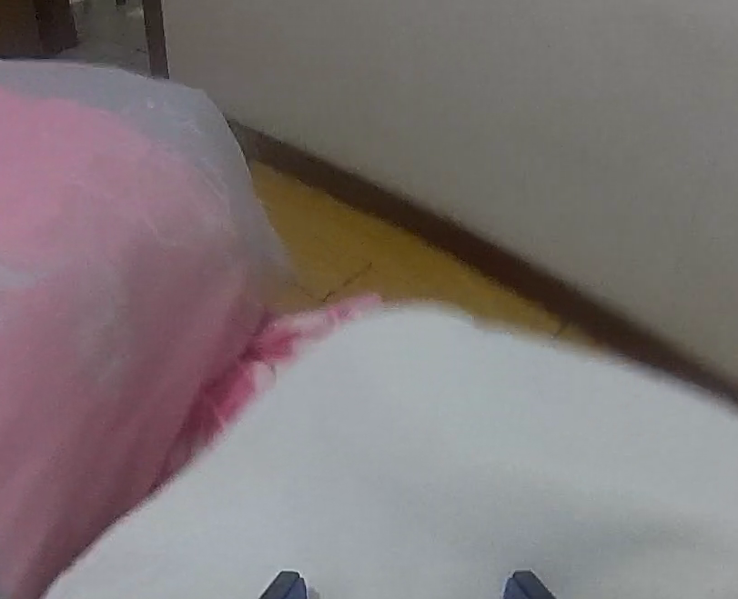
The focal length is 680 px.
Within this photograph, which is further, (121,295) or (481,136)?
(481,136)

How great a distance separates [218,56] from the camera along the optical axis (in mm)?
1373

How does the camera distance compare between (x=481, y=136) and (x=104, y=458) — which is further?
(x=481, y=136)

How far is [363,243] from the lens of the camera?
1.275 metres

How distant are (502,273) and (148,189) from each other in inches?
35.43

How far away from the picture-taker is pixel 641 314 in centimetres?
101.3

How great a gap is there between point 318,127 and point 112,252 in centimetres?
104.5

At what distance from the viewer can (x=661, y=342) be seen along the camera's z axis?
100.8cm

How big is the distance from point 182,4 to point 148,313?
129.2 centimetres

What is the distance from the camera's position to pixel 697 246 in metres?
0.896

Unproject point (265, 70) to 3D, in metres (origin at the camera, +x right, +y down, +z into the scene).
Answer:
(-0.208, -0.466, 1.309)

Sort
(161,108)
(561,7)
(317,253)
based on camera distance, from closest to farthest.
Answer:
(161,108) → (561,7) → (317,253)

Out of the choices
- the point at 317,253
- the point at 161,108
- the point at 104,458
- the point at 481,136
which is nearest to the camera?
the point at 104,458

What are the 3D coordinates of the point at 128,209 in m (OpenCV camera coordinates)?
(-0.117, -0.047, 0.320)

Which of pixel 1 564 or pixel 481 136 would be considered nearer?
pixel 1 564

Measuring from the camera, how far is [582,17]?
0.847 m

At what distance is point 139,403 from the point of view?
284 millimetres

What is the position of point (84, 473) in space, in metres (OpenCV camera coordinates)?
(-0.117, 0.066, 0.254)

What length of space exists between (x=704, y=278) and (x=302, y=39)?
2.655 ft

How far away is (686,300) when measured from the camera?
94.8cm

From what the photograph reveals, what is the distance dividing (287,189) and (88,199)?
1089 millimetres

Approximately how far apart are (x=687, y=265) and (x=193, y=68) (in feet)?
3.623

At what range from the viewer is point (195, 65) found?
1.441 meters
